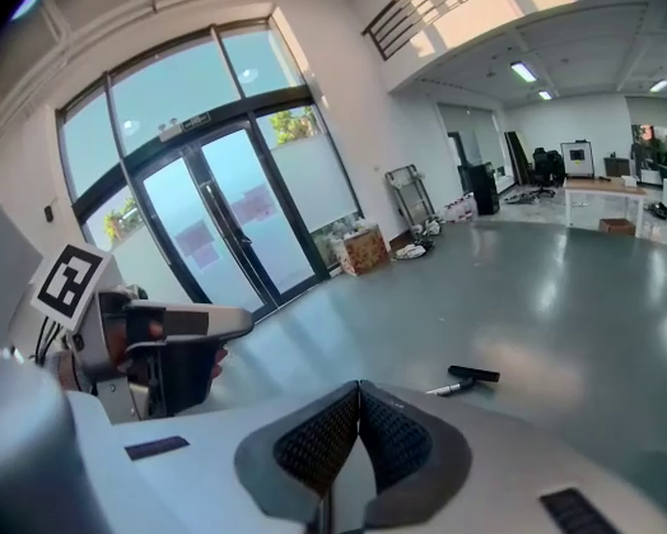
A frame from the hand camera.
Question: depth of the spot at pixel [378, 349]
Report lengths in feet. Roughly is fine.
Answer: around 4 ft

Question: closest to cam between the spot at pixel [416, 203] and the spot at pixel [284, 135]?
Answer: the spot at pixel [284, 135]

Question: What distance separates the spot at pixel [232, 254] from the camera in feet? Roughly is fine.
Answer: around 8 ft

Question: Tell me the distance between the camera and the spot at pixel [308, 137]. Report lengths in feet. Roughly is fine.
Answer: around 8 ft

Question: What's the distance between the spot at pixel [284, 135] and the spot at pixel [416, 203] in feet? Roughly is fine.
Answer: around 7 ft

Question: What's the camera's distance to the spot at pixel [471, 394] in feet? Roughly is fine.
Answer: around 2 ft

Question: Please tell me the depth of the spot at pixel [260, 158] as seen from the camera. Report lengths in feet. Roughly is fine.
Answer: around 8 ft

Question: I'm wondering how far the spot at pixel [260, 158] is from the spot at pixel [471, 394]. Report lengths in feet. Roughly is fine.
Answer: around 10 ft

